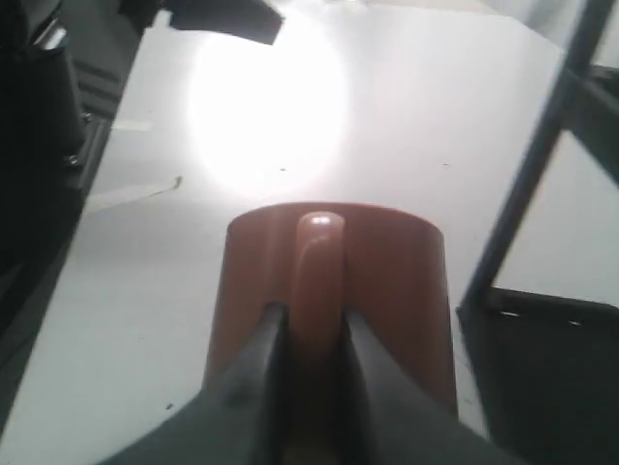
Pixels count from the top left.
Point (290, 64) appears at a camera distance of 28 inches.
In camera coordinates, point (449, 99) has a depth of 27 inches.
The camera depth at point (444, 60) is 33 inches.
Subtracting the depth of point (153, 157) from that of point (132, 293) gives -5 inches.
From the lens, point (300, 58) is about 29 inches away.
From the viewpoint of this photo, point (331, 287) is 4 inches away.
